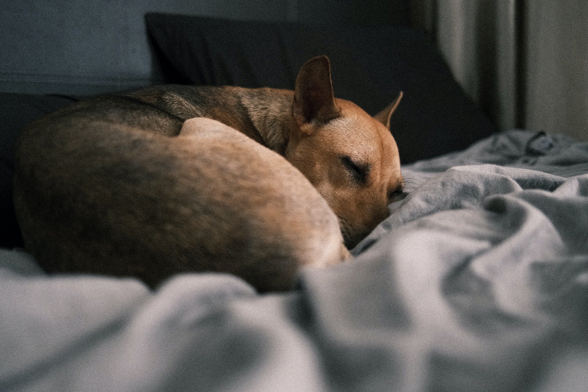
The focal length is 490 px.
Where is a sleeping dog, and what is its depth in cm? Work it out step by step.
Pixel: (205, 182)
Endpoints: (14, 194), (399, 167)
Size in pixels = sqrt((399 - 14)**2 + (194 - 167)**2) = 386 px
Physical size ~ 55.0 cm
Depth = focal length * physical size / size in pixels = 490 * 55.0 / 386 = 69.8 cm
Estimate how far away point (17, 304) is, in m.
0.547
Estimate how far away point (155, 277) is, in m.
0.620
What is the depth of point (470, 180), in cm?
85.7
